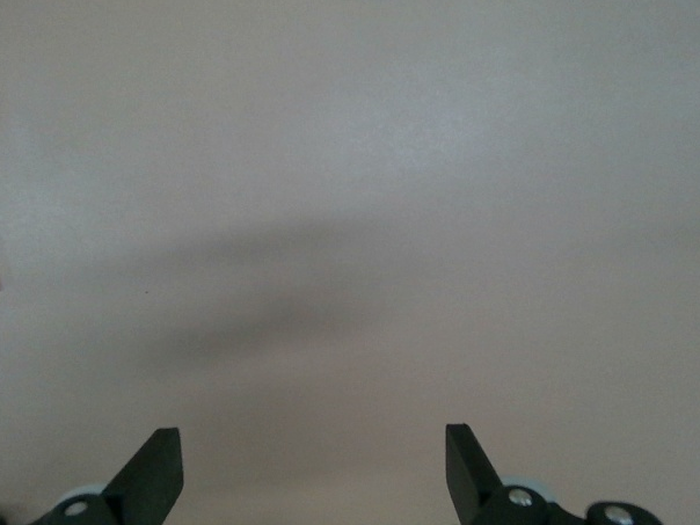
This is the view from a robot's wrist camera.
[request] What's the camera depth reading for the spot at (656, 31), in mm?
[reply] about 475 mm
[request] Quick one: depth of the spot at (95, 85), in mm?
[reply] about 488 mm
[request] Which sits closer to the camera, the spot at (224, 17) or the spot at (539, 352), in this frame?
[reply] the spot at (224, 17)
